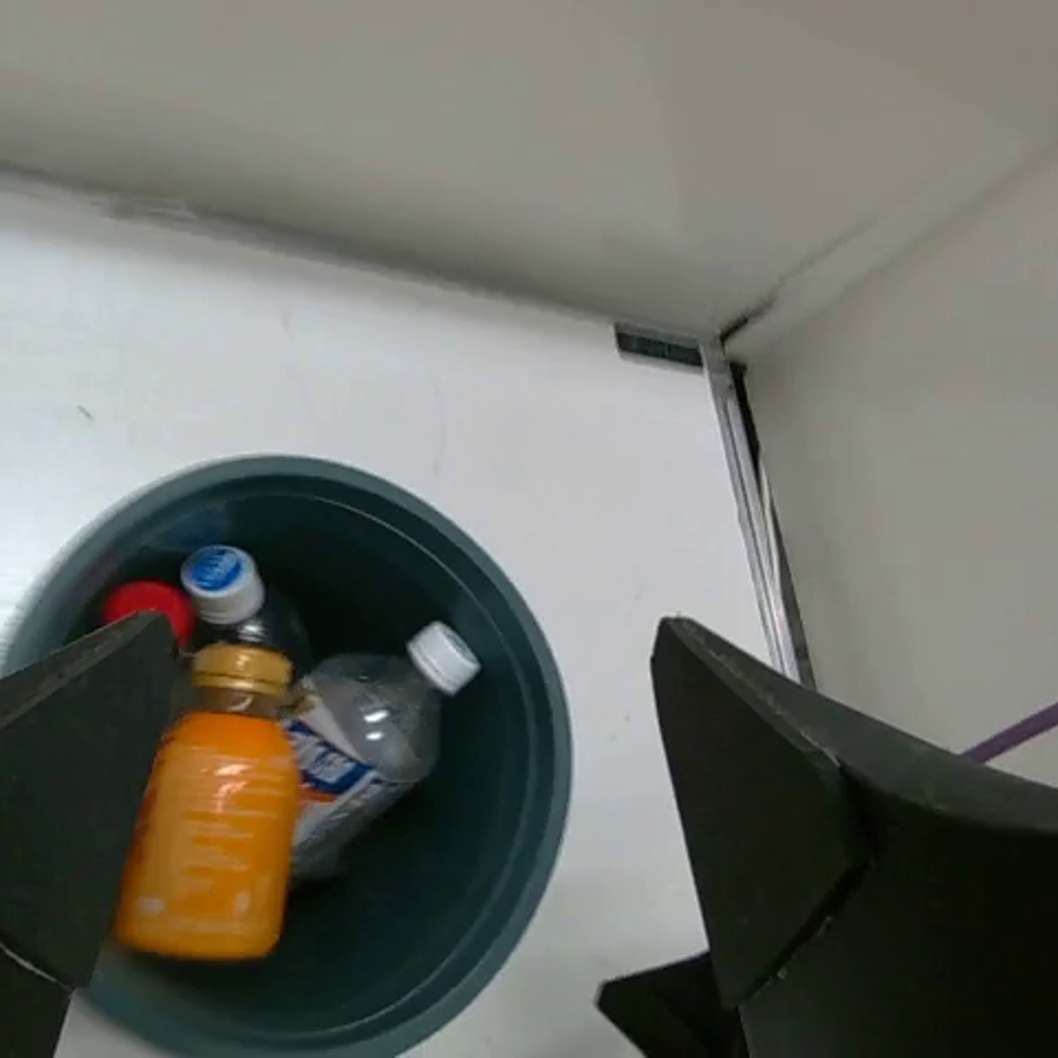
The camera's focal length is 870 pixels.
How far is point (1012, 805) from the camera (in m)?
0.07
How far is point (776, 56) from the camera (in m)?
0.60
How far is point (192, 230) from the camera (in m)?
0.67
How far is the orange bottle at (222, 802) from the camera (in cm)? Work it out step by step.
True size ≈ 11.8 cm
Edge pixels: (191, 958), (253, 649)
Size in the image = √((253 - 191)² + (958 - 649)²) = 315 px
Depth = focal length × true size / size in the image = 870 × 11.8 / 315 = 32.6 cm
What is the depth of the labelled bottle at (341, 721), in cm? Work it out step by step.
True size ≈ 6.9 cm
Edge pixels: (301, 681), (409, 788)
Size in the image = √((409 - 301)² + (788 - 681)²) = 152 px
Depth = focal length × true size / size in the image = 870 × 6.9 / 152 = 39.5 cm
